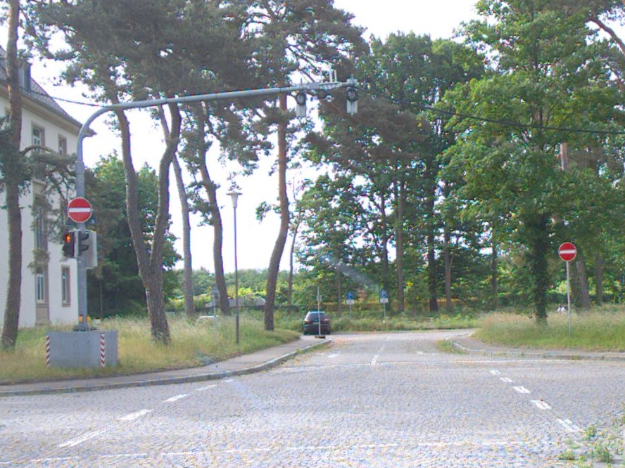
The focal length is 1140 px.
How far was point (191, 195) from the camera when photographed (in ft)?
161

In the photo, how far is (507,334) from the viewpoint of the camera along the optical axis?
43917 mm

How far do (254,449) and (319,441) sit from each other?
79 cm

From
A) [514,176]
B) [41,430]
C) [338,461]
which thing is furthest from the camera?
[514,176]

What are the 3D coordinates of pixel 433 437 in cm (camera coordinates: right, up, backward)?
(139, -224, -1300)

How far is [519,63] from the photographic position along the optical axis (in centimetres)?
4371

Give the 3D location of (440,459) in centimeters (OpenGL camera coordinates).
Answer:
(127, -213, -1115)

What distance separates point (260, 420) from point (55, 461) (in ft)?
13.1

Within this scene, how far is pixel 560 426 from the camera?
13800 mm

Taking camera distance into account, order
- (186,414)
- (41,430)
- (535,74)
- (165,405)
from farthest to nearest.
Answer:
(535,74)
(165,405)
(186,414)
(41,430)

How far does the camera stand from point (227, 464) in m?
11.5

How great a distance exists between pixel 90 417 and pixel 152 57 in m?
17.2

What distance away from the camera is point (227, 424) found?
1551 centimetres

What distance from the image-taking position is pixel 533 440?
488 inches

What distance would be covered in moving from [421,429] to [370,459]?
2.72 m

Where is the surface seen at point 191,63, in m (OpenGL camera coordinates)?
(-3.28, 4.42, -31.93)

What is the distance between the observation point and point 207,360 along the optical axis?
110ft

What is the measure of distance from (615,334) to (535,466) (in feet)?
81.6

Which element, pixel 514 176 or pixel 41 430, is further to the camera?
pixel 514 176

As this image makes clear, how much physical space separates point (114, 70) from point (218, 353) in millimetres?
9576

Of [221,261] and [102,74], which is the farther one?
[221,261]

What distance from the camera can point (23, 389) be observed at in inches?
1002

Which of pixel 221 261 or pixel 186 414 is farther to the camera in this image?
pixel 221 261
